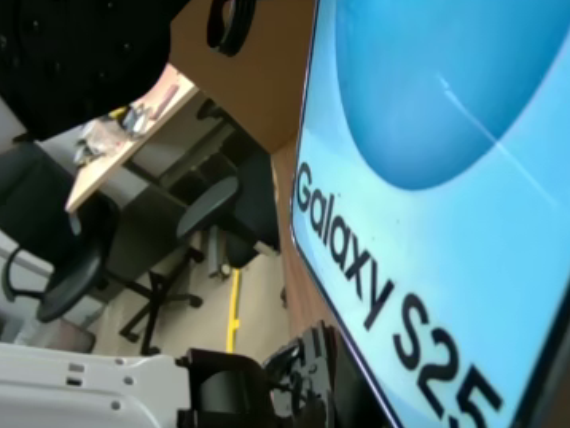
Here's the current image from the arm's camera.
> How far laterally do the gripper fingers have to travel to be aligned with the phone?
1.5 cm right
> In this wrist-cam shot, should you move up or down to point straight at the phone?
Up
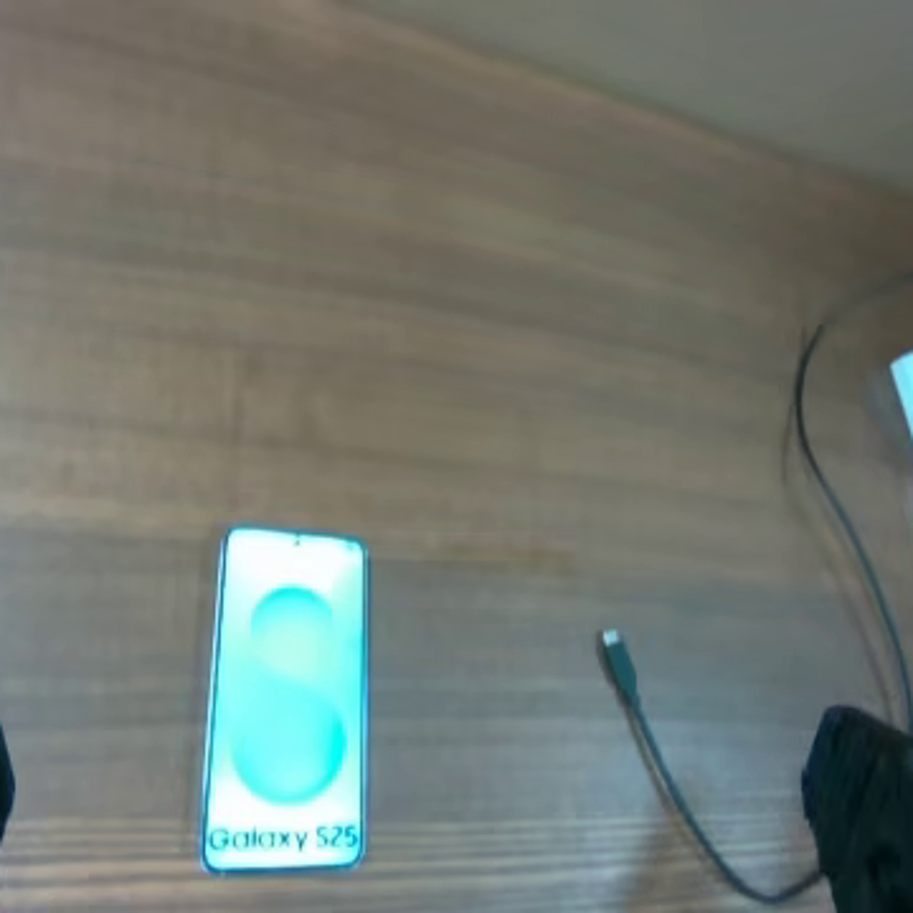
> How far laterally do the gripper fingers have to travel to be aligned with the phone?
5.5 cm left
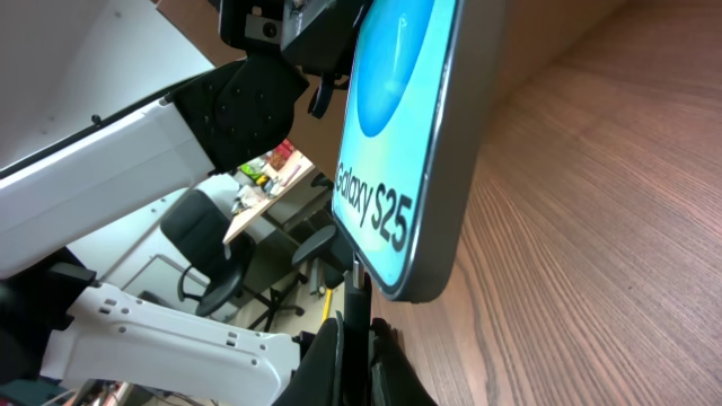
> How far laterally do the gripper fingers have to travel to be aligned with the phone?
1.1 cm right
